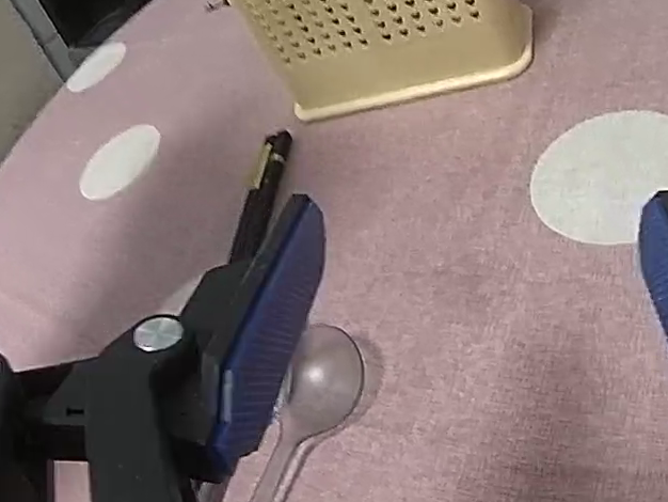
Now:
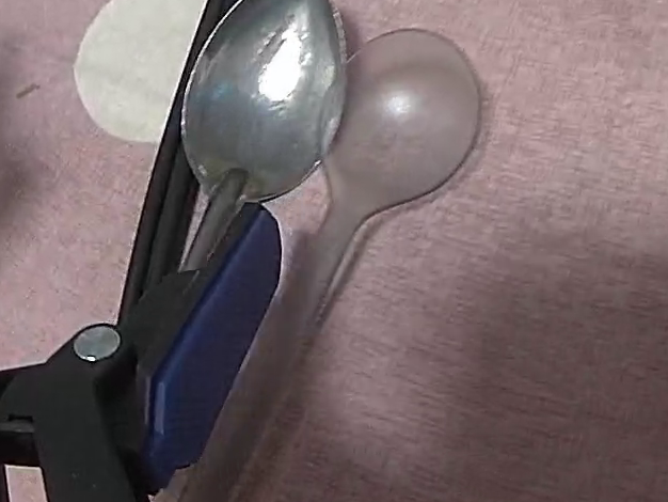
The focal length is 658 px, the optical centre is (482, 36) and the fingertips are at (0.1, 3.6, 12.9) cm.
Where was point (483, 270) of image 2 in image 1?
[372, 469]
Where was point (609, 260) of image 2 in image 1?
[446, 459]
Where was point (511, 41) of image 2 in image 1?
[399, 316]
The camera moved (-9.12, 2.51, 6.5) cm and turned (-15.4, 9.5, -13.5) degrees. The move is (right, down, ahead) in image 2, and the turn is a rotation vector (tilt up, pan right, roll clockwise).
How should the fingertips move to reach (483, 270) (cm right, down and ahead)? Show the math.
Match in image 1: (372, 469)
Lens distortion: too large to triangulate
Depth ≈ 12.6 cm
Right of the camera ≈ 0.0 cm
Down from the camera ≈ 4.7 cm
Offset = (right, down, depth) − fingertips = (0.0, 4.7, 12.6) − (0.1, 3.6, 12.9) = (-0.1, 1.1, -0.3) cm
Between the fingers? yes
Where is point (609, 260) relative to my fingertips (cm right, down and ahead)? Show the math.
Match in image 1: (446, 459)
Lens distortion: too large to triangulate
Depth ≈ 12.6 cm
Right of the camera ≈ 2.6 cm
Down from the camera ≈ 4.5 cm
Offset = (right, down, depth) − fingertips = (2.6, 4.5, 12.6) − (0.1, 3.6, 12.9) = (2.5, 0.9, -0.3) cm
Between the fingers? maybe
